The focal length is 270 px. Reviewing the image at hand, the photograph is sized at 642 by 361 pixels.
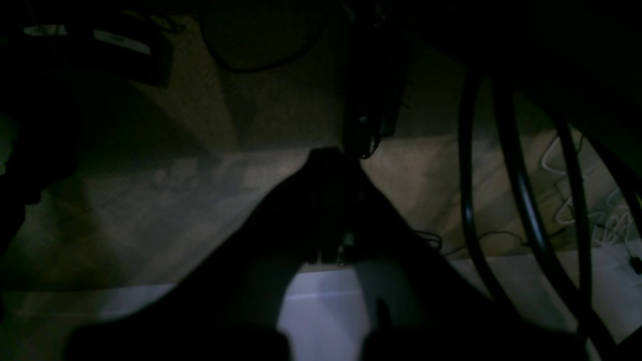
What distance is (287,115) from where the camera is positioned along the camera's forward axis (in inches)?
23.86

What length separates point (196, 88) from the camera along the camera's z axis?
55.3 cm

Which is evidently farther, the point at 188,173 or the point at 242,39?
the point at 188,173

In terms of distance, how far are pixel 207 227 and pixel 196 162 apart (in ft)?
0.820

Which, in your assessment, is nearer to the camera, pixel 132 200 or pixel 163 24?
pixel 163 24

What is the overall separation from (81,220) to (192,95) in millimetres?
575

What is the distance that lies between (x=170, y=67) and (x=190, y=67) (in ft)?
0.124

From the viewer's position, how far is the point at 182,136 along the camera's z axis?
623 millimetres

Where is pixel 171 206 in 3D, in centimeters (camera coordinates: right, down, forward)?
(-43.5, 6.5, 76.4)

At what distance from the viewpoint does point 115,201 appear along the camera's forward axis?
74.3 centimetres

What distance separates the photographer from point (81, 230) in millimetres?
818

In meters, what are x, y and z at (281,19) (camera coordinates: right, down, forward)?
(-0.081, -0.292, 0.483)

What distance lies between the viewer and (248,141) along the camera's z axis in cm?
64.4

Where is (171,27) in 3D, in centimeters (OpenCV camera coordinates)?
(-27.3, -27.6, 47.8)

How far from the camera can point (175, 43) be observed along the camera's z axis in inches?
19.47

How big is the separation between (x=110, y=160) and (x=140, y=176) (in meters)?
0.073

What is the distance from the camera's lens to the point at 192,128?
61.1cm

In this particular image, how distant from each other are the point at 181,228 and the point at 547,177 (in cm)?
117.1

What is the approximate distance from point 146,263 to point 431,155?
39.56 inches

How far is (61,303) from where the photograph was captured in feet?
3.021
